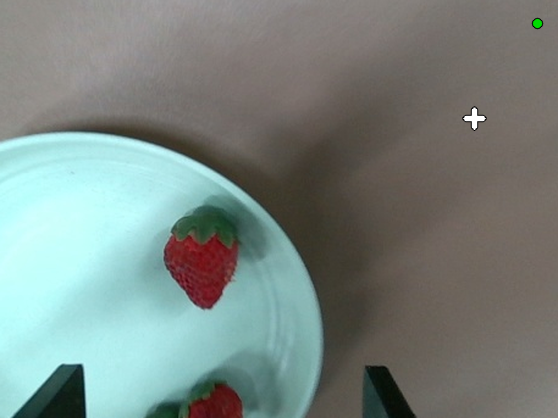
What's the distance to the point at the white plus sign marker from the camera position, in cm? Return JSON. {"result_cm": 21.0}
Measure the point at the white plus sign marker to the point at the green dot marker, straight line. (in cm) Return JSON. {"result_cm": 4.5}
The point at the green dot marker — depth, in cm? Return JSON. {"result_cm": 19.8}
